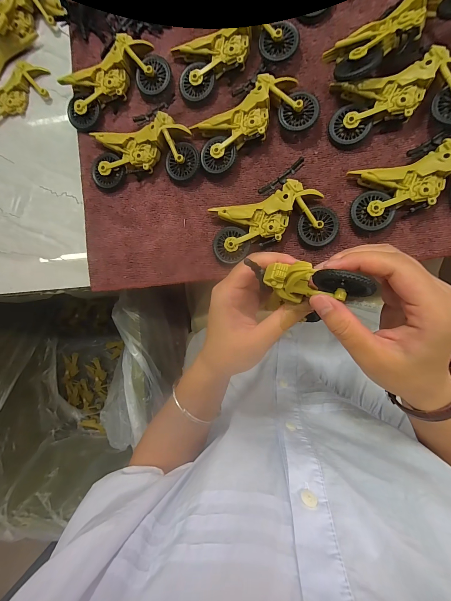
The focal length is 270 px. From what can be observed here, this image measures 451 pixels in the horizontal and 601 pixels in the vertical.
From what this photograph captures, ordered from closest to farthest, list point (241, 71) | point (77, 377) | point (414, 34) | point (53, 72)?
point (414, 34) < point (241, 71) < point (53, 72) < point (77, 377)

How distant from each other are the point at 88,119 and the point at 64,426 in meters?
0.726

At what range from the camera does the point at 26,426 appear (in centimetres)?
63.1

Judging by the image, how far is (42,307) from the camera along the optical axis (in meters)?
0.692

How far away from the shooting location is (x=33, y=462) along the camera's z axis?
548 mm

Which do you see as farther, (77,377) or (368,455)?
(77,377)

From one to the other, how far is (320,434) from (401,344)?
0.444ft

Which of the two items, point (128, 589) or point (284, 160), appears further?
point (284, 160)

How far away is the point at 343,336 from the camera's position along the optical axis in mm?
170

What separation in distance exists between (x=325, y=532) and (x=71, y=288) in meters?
0.329

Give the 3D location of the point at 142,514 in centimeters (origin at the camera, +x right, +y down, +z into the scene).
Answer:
(-6.1, 15.7, 19.4)

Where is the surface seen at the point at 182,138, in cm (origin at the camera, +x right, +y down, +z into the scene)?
(-4.4, -16.8, 27.4)

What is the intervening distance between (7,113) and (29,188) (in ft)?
0.291

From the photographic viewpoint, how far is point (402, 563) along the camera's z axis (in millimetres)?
148

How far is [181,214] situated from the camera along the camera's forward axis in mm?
280

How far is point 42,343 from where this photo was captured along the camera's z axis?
0.708 metres

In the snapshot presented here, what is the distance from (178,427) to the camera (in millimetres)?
279

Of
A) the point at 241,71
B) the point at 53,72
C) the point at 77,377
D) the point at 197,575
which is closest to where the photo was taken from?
the point at 197,575

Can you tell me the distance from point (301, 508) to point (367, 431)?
11.8cm

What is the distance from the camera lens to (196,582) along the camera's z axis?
0.472 feet

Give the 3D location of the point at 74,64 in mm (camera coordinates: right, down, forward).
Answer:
(-165, -259, 290)

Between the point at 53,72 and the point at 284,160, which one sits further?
the point at 53,72

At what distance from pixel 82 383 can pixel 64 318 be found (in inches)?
7.70
